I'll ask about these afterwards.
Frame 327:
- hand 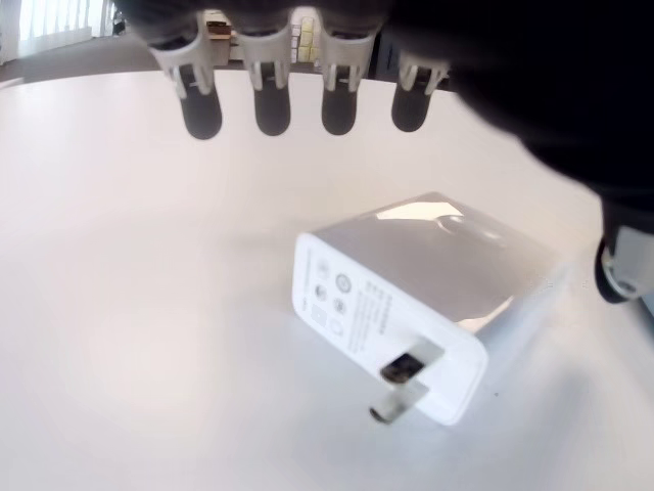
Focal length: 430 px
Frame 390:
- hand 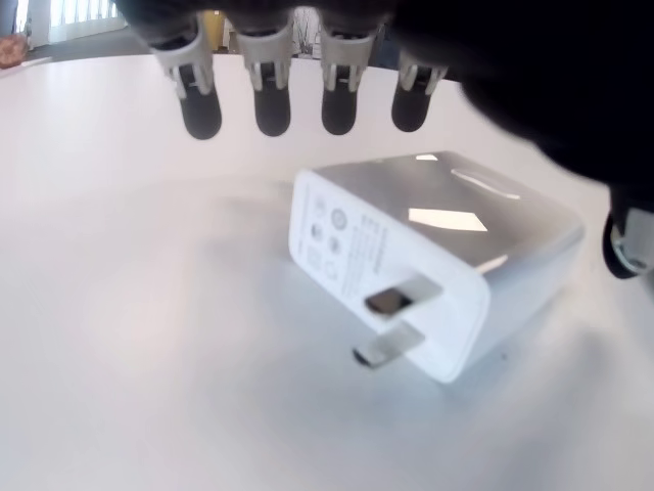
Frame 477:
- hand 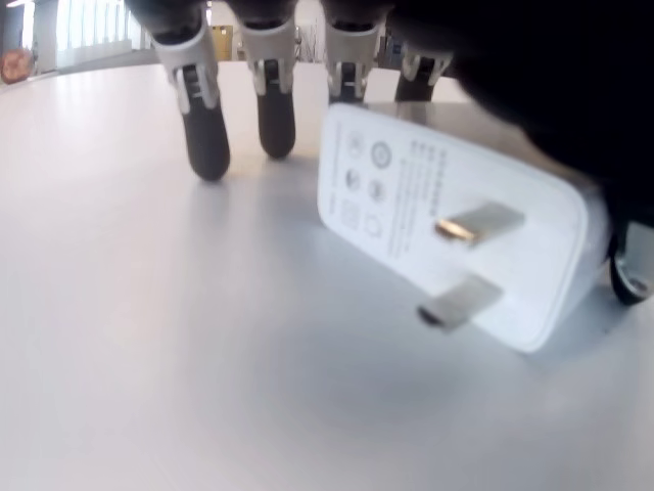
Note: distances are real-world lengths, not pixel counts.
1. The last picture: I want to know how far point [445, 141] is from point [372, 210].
0.023 meters
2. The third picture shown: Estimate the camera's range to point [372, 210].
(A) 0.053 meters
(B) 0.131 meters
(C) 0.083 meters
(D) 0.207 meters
C
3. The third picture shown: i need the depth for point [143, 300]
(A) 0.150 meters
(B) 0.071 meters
B
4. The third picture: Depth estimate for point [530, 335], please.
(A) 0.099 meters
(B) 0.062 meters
B
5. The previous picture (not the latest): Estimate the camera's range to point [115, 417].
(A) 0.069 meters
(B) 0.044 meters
A
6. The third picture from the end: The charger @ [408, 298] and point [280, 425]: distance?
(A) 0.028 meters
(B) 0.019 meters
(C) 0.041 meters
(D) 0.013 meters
C
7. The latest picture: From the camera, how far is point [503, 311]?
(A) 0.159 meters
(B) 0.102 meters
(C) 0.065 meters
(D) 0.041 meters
C
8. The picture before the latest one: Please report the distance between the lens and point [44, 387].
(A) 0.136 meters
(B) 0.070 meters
B
